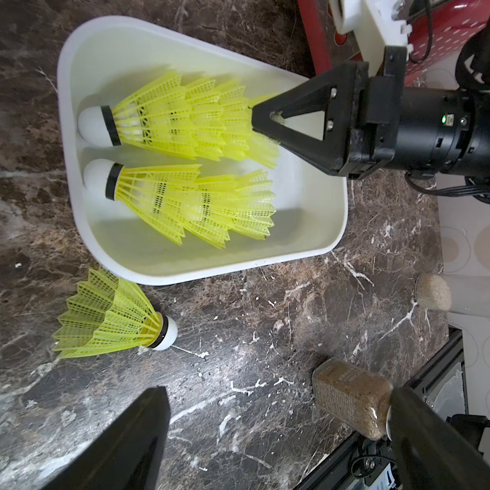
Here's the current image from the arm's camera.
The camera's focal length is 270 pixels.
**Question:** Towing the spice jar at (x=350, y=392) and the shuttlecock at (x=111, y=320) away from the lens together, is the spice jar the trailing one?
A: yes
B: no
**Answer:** B: no

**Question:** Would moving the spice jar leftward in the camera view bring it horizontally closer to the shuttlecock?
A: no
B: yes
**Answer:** B: yes

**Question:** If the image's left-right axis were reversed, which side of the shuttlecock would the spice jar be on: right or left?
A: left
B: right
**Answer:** A: left

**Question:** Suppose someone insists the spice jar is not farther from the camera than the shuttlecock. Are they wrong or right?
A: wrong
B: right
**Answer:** A: wrong

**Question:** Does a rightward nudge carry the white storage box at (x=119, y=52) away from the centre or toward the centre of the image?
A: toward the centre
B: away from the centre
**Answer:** A: toward the centre

